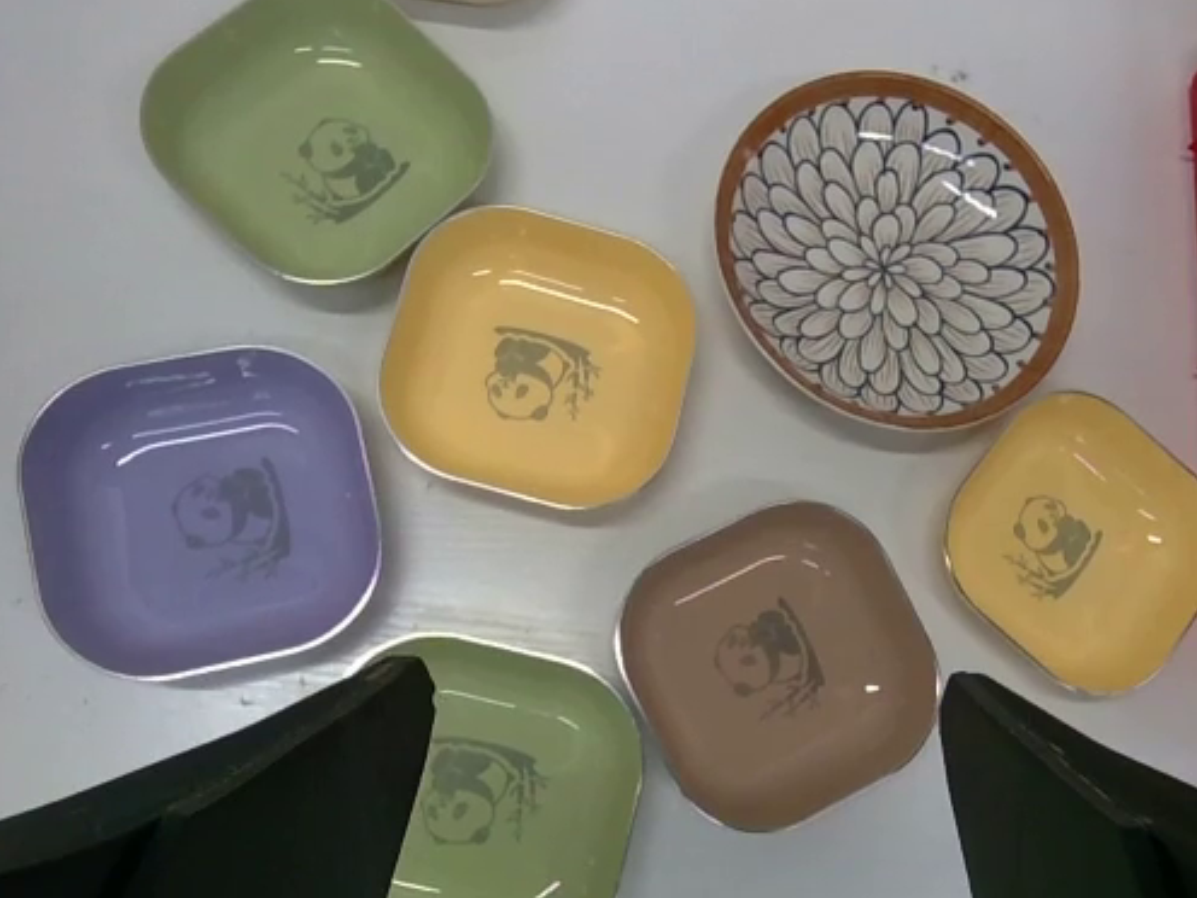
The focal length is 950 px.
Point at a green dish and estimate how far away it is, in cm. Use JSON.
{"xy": [508, 877], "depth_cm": 44.4}
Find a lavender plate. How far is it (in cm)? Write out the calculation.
Pixel: (196, 486)
Edge pixels: (173, 357), (226, 664)
Size in pixels = sqrt((226 - 173)^2 + (664 - 357)^2) = 312 px
True size ≈ 14.1 cm
Depth = focal length * true size / size in pixels = 950 * 14.1 / 312 = 42.9 cm
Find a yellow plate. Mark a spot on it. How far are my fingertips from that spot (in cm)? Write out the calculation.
Where the fingertips would meet: pixel (680, 684), depth ≈ 14.9 cm
Yellow plate: pixel (544, 334), depth ≈ 48.9 cm
Forward = object depth - fingertip depth = 48.9 - 14.9 = 34.0 cm
Right of the fingertips ≈ -8.4 cm
Down from the fingertips ≈ -14.3 cm
Distance = sqrt(forward^2 + right^2 + down^2) = sqrt(34.0^2 + (-8.4)^2 + (-14.3)^2) = 37.8 cm
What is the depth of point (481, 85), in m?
0.507
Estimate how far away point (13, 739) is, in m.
0.416
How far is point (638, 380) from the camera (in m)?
0.493
